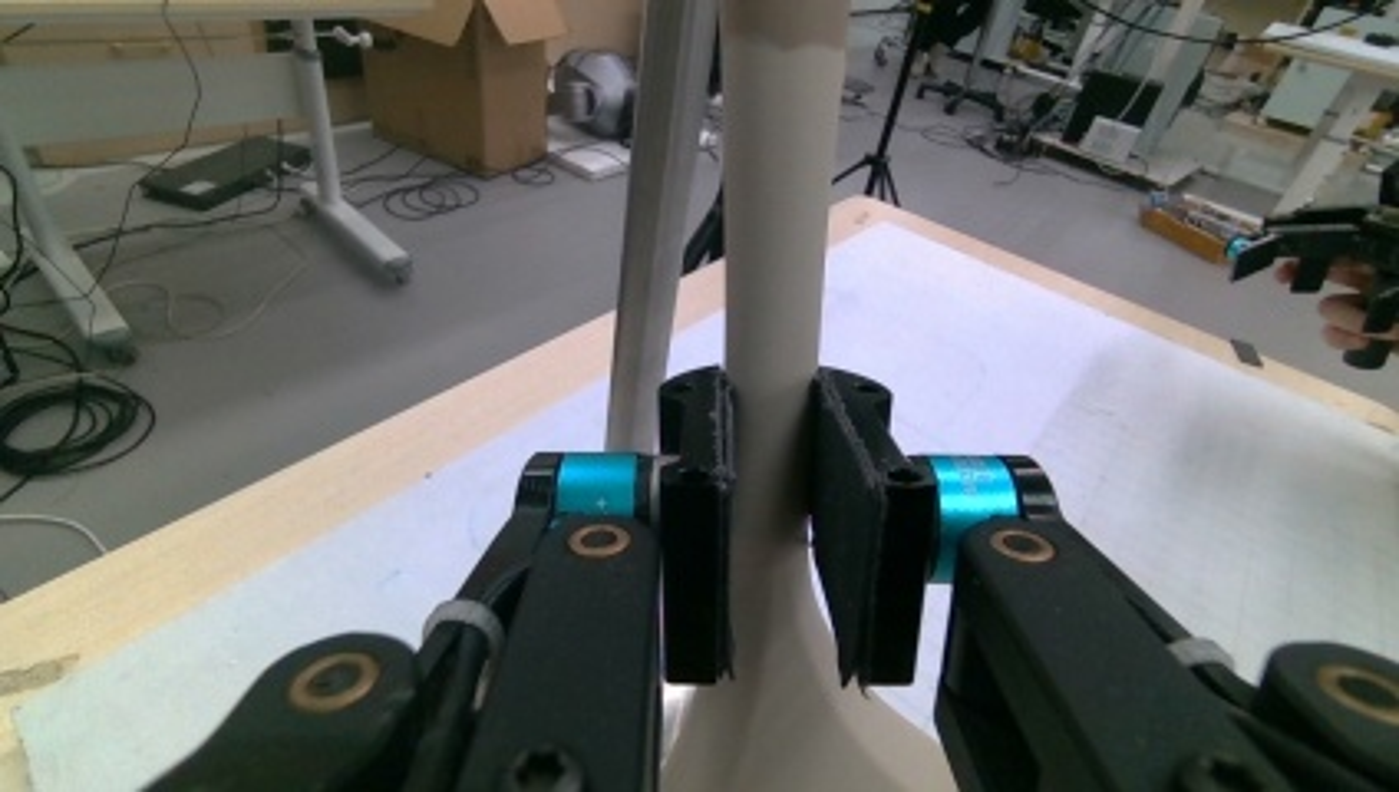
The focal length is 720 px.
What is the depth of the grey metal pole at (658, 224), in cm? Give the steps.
Actual size ≈ 1.7 cm
Edge pixels: (625, 221), (684, 228)
Size in the image = √((684 - 625)² + (228 - 221)²) = 59 px
Distance = focal length × actual size / size in the image = 720 × 1.7 / 59 = 20.7 cm
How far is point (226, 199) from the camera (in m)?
1.900
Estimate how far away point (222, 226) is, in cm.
181.2
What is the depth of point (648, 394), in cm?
24.3
